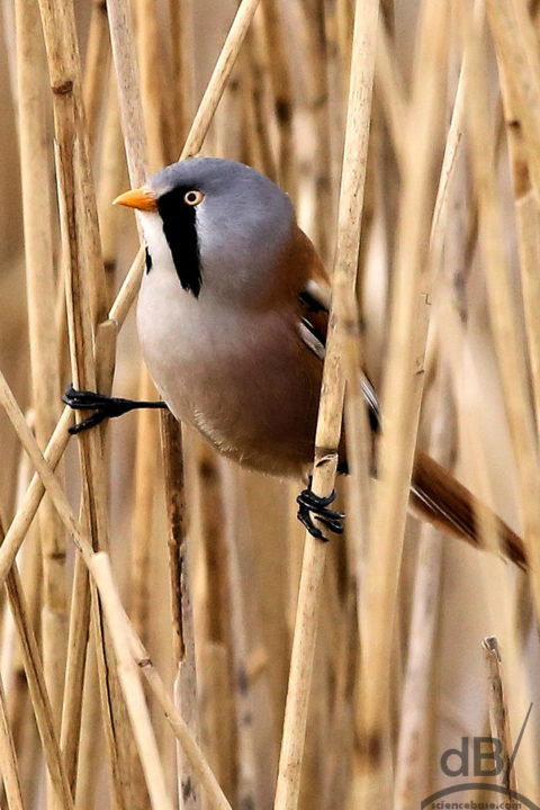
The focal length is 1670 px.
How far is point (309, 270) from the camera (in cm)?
47.6
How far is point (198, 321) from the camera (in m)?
0.450
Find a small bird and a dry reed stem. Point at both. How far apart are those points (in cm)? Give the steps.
Small bird: pixel (250, 336), depth ≈ 45.9 cm
Dry reed stem: pixel (398, 414), depth ≈ 36.7 cm
Gap across the image ≈ 4.0 cm
Depth gap = 45.9 - 36.7 = 9.2 cm
Straight-line distance = √(gap across the image² + depth gap²) = √(4.0² + 9.2²) = 10.0 cm
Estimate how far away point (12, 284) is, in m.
0.599
